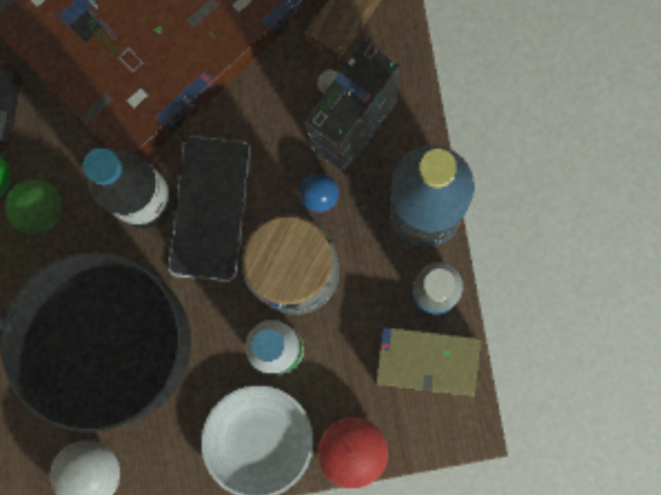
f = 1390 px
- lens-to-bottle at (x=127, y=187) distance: 1.29 metres
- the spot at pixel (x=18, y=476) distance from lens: 1.44 metres
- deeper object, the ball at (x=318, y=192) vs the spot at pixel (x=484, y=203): The spot at pixel (x=484, y=203)
